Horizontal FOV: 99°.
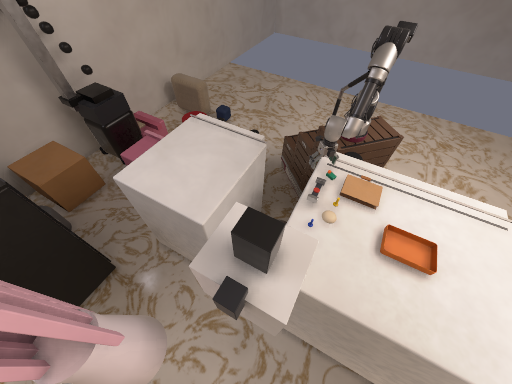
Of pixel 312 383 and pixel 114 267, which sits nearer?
pixel 312 383

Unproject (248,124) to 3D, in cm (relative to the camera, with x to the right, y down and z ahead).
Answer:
(-10.0, -90.3, 293.8)

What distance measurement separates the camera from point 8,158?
74.51 inches

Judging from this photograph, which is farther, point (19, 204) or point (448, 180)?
point (448, 180)

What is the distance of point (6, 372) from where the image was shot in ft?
0.992

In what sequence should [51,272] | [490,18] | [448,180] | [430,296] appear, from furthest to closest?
[490,18] > [448,180] > [51,272] > [430,296]

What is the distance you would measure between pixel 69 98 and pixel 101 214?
103.9 centimetres

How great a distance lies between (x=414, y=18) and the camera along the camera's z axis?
13.018 ft

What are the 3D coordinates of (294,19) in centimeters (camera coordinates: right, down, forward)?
(85.1, -381.5, 485.6)

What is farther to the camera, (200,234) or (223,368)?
(223,368)

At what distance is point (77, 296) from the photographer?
1501mm

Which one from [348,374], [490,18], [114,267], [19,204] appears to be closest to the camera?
[19,204]

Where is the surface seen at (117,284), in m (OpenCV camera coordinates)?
(-1.043, 0.696, 1.653)

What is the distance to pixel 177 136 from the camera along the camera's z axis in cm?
146.4

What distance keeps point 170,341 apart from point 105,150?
1997mm

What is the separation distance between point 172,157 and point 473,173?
317.7 centimetres

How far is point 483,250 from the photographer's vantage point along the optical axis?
0.950 m

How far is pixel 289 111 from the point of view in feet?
10.357

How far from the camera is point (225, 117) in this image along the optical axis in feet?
9.478

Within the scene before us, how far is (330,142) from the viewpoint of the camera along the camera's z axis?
1.060 metres

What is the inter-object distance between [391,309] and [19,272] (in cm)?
172.8

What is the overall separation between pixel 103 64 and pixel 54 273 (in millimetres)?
2071

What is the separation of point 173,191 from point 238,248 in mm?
772
